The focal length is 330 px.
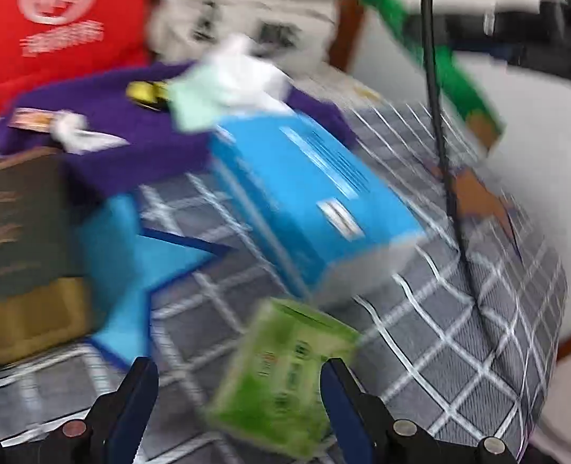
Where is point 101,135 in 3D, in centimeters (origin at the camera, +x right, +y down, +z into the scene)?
(-17.4, -10.1, 27.1)

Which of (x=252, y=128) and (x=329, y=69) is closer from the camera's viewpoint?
(x=252, y=128)

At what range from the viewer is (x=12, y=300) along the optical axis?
10.7cm

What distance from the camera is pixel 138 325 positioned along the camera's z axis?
0.581 ft

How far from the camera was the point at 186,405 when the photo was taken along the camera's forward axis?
151mm

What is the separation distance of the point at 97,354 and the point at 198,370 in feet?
0.201

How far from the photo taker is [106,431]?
60mm

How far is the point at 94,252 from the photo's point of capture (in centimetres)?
20.3

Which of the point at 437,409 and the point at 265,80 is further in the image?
the point at 265,80

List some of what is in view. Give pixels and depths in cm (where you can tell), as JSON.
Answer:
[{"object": "light green tissue packet", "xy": [287, 385], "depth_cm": 15.4}, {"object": "red paper bag", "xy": [59, 13]}, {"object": "blue tissue pack", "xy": [309, 188], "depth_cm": 22.1}, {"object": "dark green box", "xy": [11, 252], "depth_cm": 12.2}, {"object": "purple towel", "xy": [149, 151], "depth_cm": 23.6}]

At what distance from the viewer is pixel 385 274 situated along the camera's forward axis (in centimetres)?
23.5

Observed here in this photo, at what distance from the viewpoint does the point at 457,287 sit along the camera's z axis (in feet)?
0.896

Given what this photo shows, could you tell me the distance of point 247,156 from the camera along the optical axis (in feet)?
0.787

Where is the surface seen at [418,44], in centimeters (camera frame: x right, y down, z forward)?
(6.7, -9.2, 13.0)

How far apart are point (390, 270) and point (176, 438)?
185 millimetres

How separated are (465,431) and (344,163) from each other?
22.4cm

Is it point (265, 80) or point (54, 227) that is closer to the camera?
point (54, 227)

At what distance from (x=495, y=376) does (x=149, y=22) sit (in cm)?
56.0
